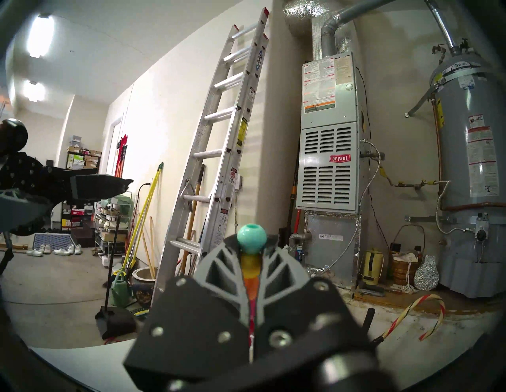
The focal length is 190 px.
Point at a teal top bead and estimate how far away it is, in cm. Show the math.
Location: (252, 237)
Edges: (247, 224), (257, 253)
Span in pixels = sqrt((257 - 247)^2 + (253 - 224)^2) = 31 px
Real span: about 1.6 cm
Depth = focal length * real span / span in pixels = 190 * 1.6 / 31 = 9.8 cm
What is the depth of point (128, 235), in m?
2.42
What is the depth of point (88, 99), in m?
3.66
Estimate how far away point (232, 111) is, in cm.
121.2
